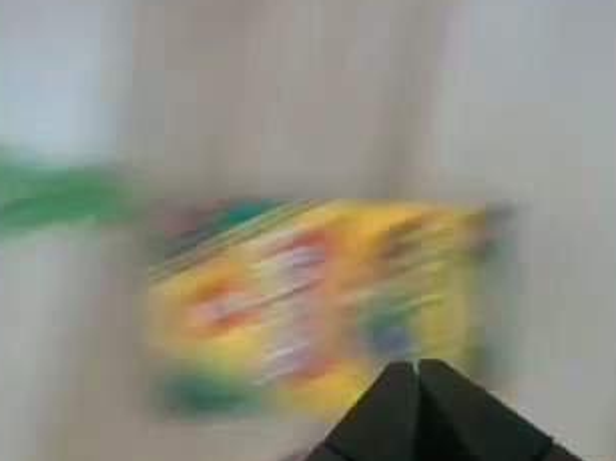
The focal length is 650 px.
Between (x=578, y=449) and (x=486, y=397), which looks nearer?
(x=486, y=397)

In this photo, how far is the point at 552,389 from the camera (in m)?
0.232

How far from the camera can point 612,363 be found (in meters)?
0.233

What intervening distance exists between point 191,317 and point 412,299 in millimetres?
77

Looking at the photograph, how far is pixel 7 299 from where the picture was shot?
0.728 ft

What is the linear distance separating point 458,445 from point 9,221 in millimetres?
187

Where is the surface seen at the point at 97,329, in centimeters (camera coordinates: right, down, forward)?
(-7.1, 3.4, 22.4)

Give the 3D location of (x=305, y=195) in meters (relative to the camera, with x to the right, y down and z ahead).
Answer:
(0.000, -0.012, 0.223)

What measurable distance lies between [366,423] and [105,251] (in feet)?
0.535

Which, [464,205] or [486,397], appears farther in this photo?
[464,205]

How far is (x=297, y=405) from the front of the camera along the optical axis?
22.9cm

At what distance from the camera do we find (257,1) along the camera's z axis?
0.218 metres

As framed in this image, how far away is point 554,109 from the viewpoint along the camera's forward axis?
0.224 m

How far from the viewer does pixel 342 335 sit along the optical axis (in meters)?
0.227

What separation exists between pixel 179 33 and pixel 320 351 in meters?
0.116

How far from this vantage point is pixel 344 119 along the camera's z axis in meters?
0.222

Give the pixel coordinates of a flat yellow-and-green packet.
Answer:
(316, 301)
